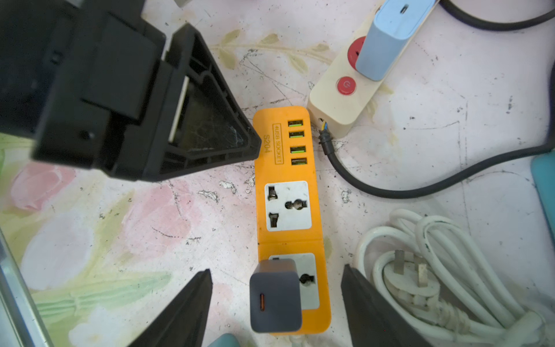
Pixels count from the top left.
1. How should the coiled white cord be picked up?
Grip the whole bundle gently so the loops stay together, and avoid pulling on a single strand.
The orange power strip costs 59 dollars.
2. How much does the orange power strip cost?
59 dollars.
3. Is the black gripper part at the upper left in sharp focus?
No, it looks blurry.
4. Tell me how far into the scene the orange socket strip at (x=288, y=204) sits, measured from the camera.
about 0.150 metres
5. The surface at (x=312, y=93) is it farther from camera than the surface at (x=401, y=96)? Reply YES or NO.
NO
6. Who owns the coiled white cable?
The photo can't tell me who owns it.
